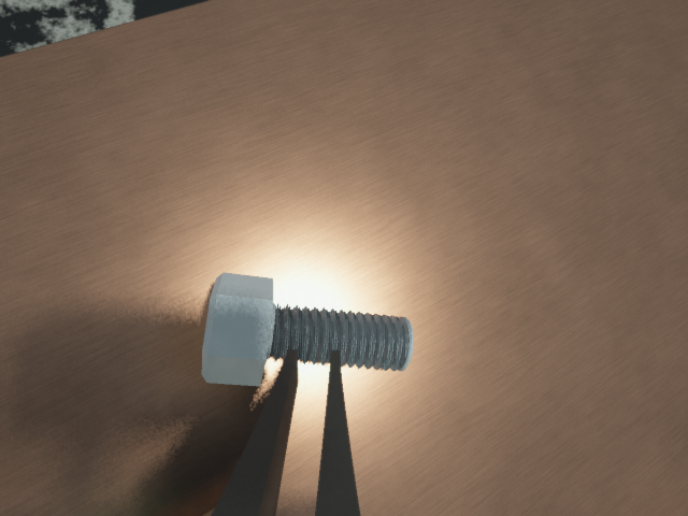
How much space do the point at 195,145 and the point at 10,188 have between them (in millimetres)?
63

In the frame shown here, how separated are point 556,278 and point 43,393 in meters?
0.203

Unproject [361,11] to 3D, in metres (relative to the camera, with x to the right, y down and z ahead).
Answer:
(0.008, -0.111, 0.197)

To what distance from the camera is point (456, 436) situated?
6.75 inches

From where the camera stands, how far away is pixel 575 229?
202mm

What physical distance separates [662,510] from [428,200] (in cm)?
16.6

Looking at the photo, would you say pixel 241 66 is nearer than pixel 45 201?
No

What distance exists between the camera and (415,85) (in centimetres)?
19.6

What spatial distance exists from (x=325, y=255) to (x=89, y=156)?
0.093 meters

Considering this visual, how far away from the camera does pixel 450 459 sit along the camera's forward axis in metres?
0.169

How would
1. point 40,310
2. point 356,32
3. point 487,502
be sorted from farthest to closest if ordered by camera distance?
point 356,32
point 487,502
point 40,310

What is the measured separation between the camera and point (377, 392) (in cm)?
16.7

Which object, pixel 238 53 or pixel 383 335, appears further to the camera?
pixel 238 53

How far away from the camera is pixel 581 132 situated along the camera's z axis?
214 mm

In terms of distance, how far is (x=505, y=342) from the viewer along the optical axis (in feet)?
0.603

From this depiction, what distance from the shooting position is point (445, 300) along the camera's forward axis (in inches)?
7.12

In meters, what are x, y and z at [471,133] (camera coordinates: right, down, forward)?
(0.058, -0.056, 0.199)
